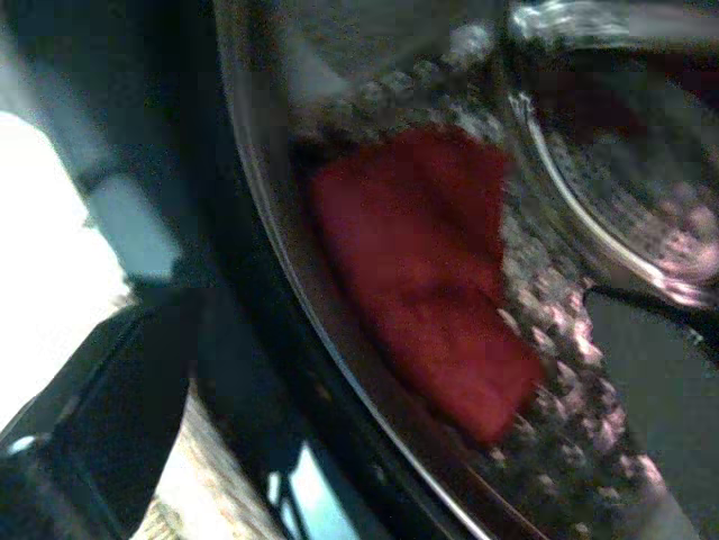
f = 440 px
1. What depth does the camera see pixel (534, 281) at?
293 mm.
2. Could you estimate how far pixel (669, 363) is from the camera?
81 mm.
3. depth from camera for pixel (607, 93)
298 mm.
4. dist pixel (607, 93) to pixel (617, 138)?
31 mm.
